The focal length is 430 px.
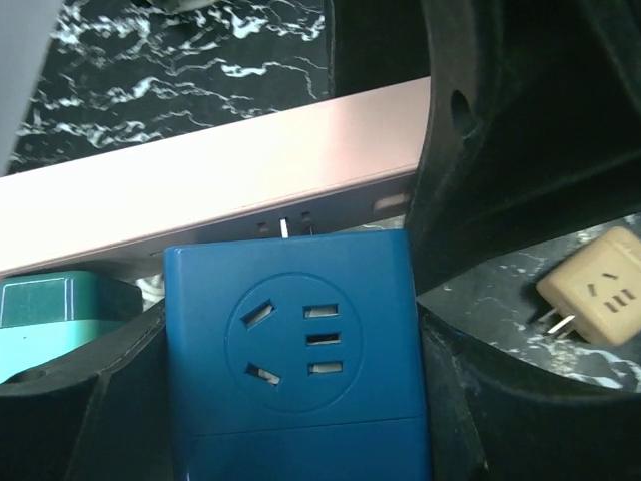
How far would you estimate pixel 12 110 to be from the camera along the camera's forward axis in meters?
0.535

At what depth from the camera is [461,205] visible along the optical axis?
0.106 m

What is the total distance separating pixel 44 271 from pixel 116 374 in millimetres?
46

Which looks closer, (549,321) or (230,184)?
(230,184)

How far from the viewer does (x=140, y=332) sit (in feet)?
0.324

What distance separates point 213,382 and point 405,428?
0.143 feet

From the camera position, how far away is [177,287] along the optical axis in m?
0.097

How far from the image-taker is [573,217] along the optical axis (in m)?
0.115

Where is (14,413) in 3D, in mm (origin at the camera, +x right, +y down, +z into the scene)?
(-37, 21, 50)

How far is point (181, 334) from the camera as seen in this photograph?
0.096 metres

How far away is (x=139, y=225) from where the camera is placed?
0.341 feet

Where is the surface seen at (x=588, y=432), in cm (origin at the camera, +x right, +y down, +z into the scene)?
(3.0, 2.2, 4.9)

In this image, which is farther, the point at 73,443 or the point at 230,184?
the point at 230,184

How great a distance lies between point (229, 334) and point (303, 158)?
47 mm

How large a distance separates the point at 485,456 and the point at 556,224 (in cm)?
7.2

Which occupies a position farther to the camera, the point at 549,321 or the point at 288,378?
the point at 549,321

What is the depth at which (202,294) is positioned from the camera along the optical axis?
9.7cm
